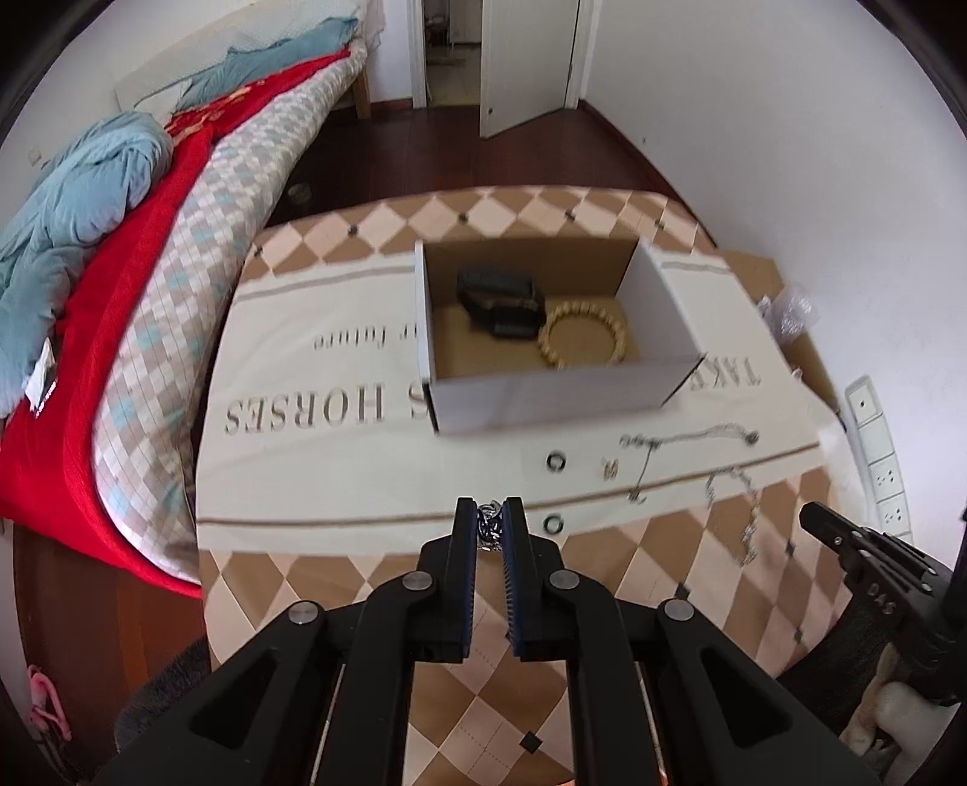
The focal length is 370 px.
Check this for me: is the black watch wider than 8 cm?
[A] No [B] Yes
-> A
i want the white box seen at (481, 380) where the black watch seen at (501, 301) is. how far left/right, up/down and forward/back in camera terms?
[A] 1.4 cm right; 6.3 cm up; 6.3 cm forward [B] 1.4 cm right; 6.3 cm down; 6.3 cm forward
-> A
